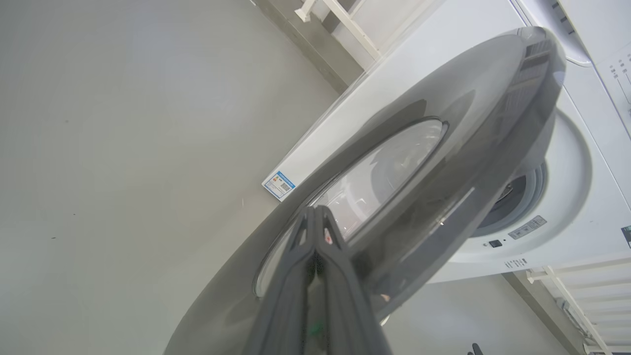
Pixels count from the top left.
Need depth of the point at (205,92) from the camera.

0.882 meters

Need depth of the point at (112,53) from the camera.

0.735 meters

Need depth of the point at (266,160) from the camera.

0.909 meters

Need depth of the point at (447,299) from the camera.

1.202 meters

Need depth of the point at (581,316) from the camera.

1.652 meters

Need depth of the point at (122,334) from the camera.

0.497 meters

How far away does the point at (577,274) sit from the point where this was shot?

1.484 meters

